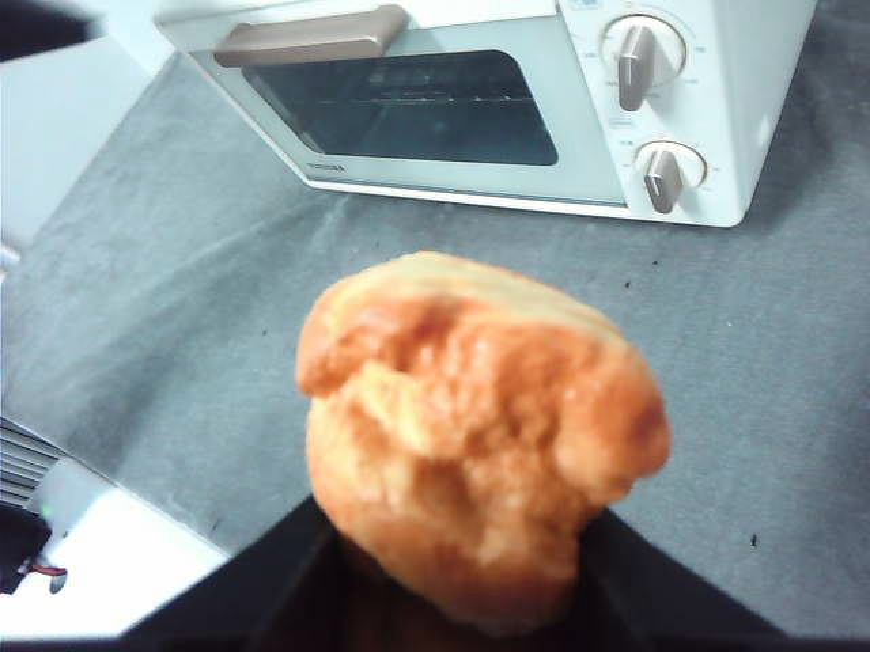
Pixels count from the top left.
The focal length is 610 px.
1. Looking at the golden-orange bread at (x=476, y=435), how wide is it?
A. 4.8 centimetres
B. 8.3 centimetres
A
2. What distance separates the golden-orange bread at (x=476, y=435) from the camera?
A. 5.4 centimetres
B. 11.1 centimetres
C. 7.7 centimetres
C
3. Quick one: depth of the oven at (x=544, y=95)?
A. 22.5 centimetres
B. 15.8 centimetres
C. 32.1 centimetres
C
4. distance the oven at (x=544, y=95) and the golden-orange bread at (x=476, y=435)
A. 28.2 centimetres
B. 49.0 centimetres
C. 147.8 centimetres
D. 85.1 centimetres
A
